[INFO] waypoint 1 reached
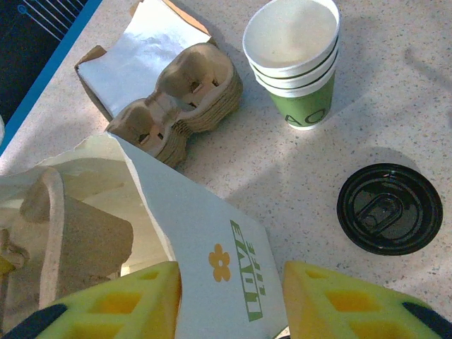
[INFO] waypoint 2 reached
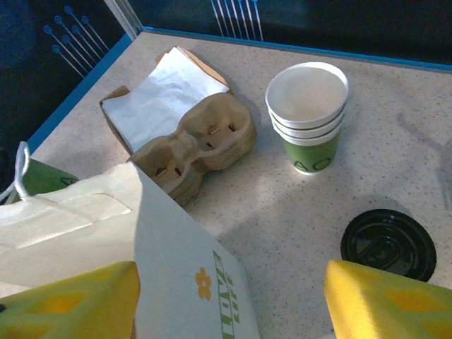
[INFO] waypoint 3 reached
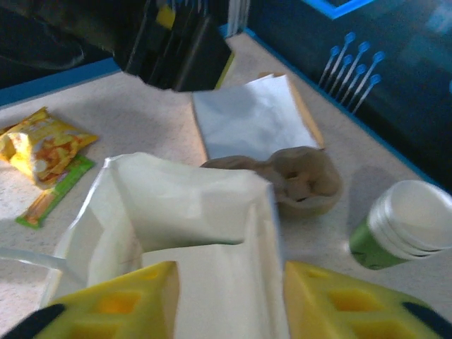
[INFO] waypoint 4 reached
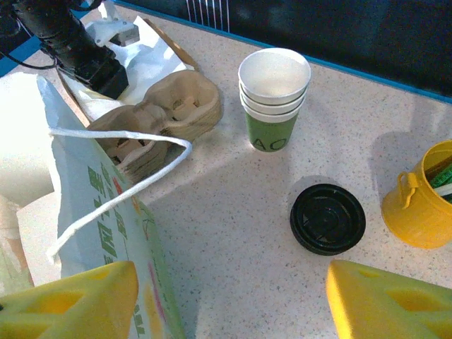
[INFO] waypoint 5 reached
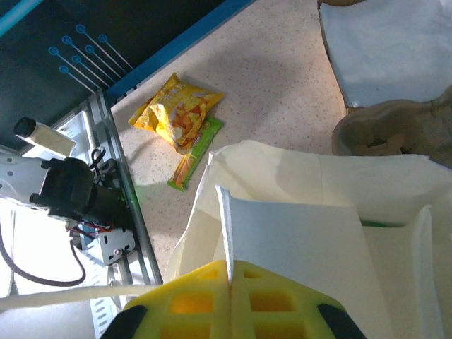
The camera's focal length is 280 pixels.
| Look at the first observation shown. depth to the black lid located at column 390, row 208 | 11.0in |
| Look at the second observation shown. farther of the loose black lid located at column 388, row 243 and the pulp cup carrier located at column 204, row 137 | The pulp cup carrier |
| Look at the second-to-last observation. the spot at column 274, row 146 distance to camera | 16.5in |
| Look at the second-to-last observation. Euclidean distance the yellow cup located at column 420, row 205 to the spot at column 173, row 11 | 26.6in |
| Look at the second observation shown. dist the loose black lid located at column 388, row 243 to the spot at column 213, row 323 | 8.8in |
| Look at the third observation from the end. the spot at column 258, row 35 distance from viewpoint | 30.6in |
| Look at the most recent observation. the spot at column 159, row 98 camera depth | 19.2in |
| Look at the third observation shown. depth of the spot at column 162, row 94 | 23.6in |
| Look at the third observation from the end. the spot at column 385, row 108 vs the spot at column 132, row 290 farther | The spot at column 385, row 108 |
